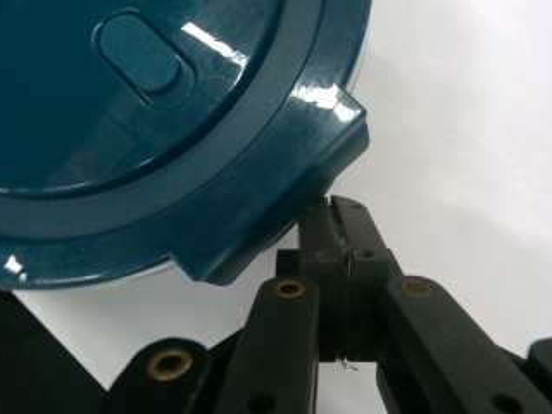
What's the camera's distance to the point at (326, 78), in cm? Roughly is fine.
It's roughly 9 cm from the lens.
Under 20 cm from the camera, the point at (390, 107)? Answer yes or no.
Yes
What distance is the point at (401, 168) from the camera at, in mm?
Depth: 144 mm.
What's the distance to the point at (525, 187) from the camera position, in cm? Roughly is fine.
Its depth is about 14 cm.
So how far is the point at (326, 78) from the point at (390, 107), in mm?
I'd say 68 mm.
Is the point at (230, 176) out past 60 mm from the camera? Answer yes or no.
Yes
